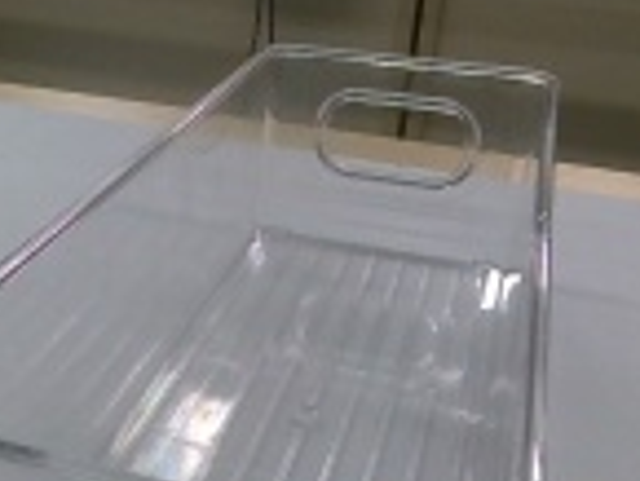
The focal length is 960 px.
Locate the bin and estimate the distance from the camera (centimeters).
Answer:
(249, 434), 26.2 centimeters

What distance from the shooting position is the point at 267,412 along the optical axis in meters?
0.271

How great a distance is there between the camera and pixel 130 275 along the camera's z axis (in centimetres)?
24.5

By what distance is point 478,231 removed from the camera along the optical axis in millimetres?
365

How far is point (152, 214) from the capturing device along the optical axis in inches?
9.95

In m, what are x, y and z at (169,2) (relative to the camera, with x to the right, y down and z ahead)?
(-0.247, -0.387, 1.567)

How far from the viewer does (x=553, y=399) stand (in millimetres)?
296

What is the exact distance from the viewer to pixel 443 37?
155.1 cm

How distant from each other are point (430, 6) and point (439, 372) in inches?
50.91

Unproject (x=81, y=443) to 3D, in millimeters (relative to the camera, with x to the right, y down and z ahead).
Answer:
(-59, 50, 229)

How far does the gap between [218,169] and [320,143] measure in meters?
0.066

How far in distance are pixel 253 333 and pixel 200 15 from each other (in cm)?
132.9

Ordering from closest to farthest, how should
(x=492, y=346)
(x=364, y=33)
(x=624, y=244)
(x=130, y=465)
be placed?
(x=130, y=465) < (x=492, y=346) < (x=624, y=244) < (x=364, y=33)

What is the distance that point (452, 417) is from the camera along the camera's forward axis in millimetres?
281

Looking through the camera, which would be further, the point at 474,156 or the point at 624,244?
the point at 624,244

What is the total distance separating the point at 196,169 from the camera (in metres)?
0.288

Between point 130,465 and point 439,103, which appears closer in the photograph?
point 130,465

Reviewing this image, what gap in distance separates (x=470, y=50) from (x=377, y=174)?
1.233m
